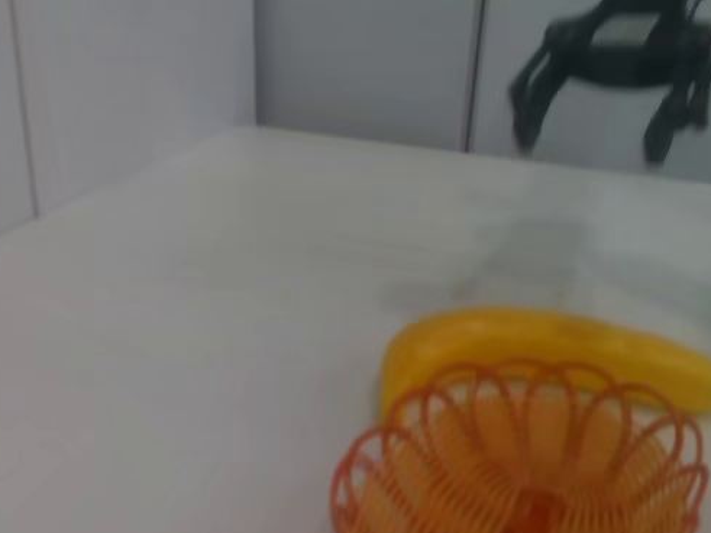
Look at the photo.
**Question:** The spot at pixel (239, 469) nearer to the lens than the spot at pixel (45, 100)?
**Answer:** yes

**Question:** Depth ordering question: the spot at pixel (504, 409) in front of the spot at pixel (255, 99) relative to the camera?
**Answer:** yes

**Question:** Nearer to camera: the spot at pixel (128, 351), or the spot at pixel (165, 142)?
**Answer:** It's the spot at pixel (128, 351).

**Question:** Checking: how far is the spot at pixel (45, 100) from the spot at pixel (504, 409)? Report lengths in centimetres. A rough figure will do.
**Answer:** My estimate is 43 centimetres.

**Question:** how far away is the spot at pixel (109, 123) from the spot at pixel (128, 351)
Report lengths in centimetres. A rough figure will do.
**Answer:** About 30 centimetres apart.

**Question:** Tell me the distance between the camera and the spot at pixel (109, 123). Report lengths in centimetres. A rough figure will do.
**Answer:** About 73 centimetres from the camera.

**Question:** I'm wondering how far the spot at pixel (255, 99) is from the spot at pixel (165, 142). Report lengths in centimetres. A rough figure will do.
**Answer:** Best guess: 18 centimetres.

